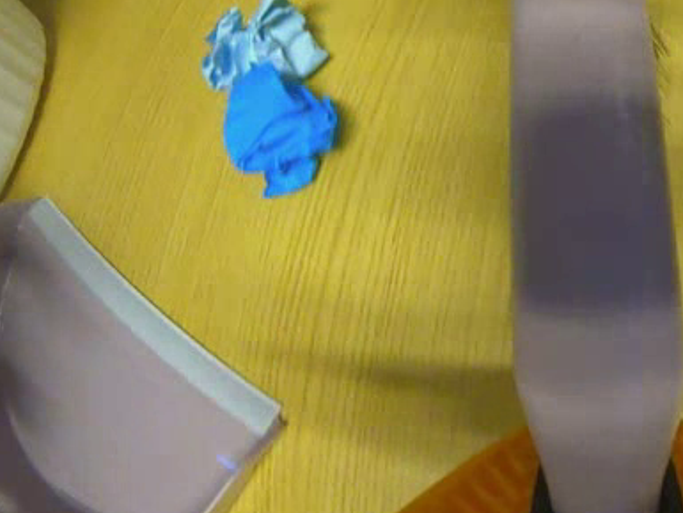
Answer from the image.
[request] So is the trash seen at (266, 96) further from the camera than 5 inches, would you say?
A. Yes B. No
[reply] A
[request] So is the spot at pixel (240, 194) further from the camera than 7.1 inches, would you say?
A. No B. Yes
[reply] B
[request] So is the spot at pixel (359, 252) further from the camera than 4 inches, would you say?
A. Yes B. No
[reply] A
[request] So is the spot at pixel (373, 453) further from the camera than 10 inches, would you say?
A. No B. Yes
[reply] A
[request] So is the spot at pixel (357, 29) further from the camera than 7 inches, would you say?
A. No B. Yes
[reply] B
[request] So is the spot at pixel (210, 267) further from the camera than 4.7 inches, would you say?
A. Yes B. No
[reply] A
